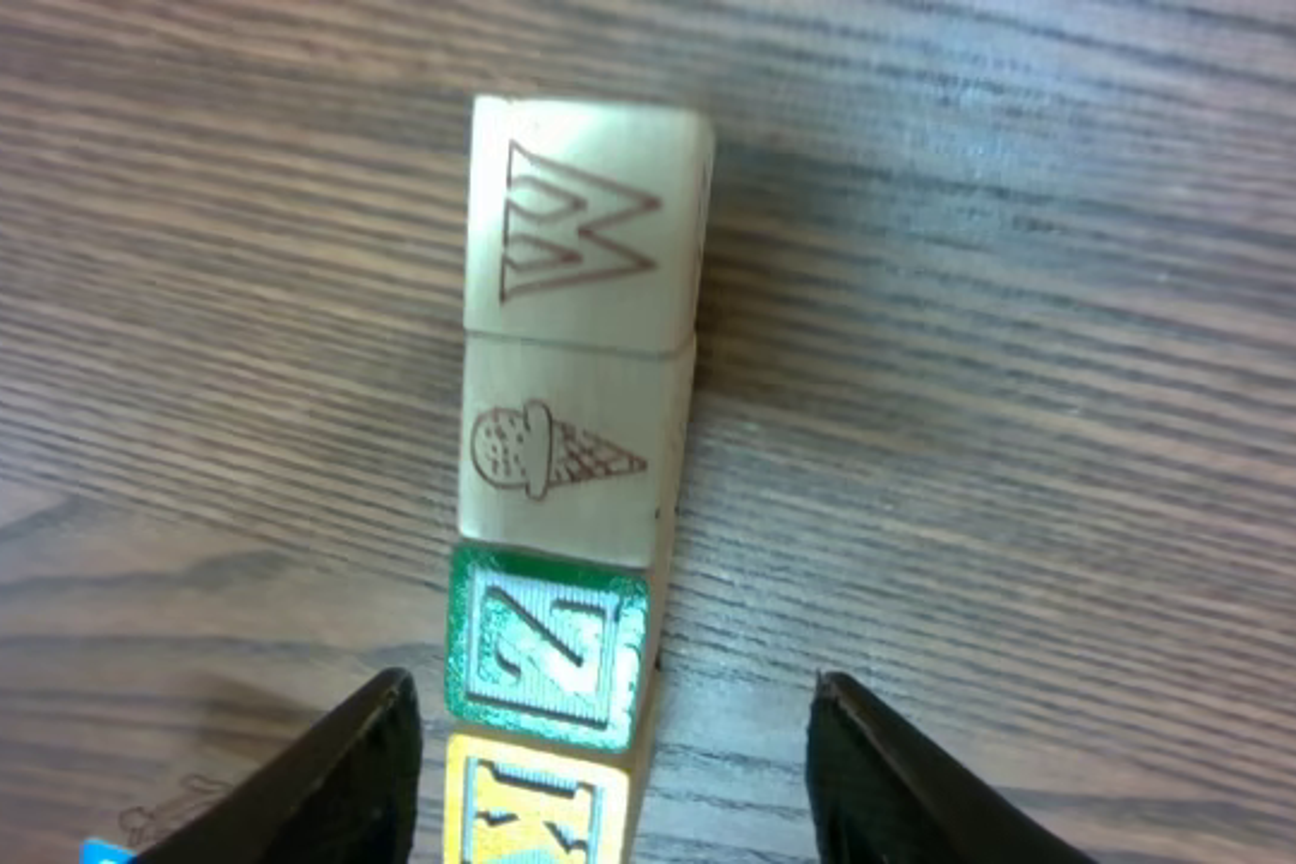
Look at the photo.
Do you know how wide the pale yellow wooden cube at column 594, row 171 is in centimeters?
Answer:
3.1 centimetres
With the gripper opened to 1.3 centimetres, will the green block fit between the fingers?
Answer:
no
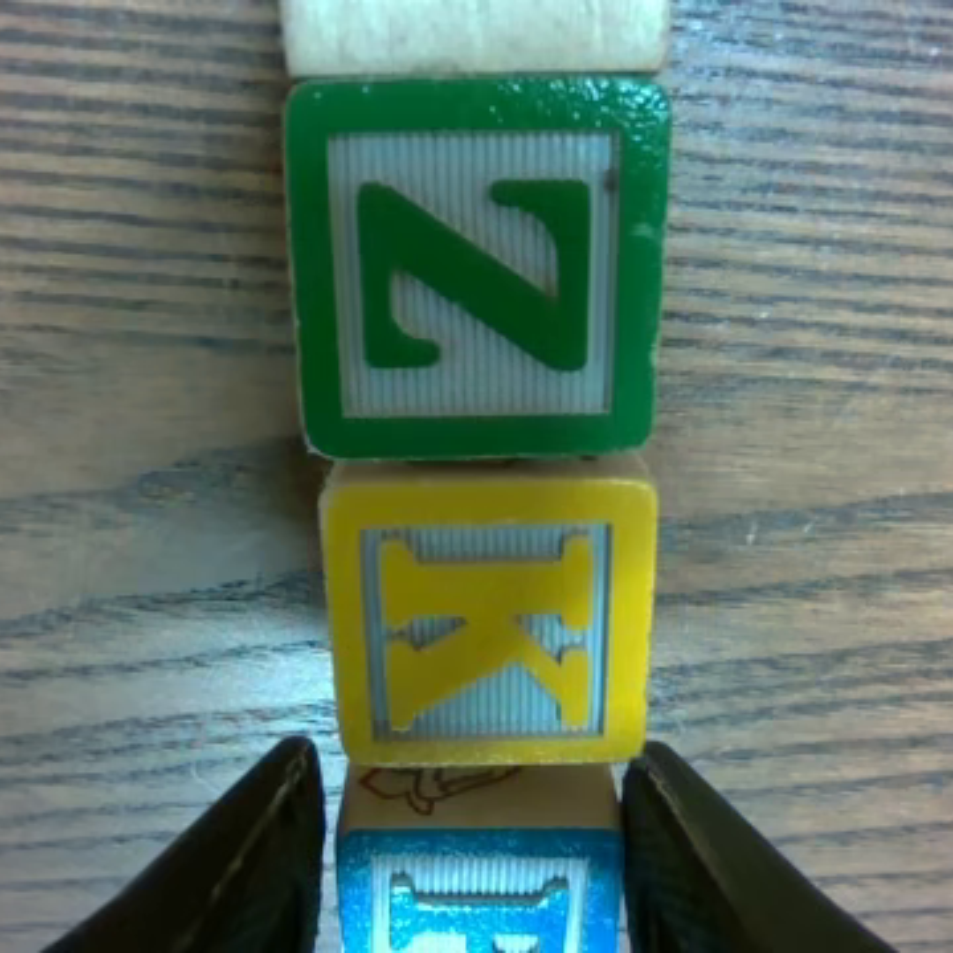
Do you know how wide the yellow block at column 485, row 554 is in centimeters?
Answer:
2.9 centimetres
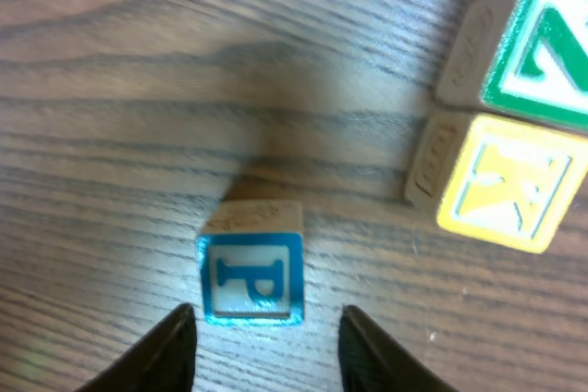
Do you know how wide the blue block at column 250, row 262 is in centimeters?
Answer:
2.6 centimetres
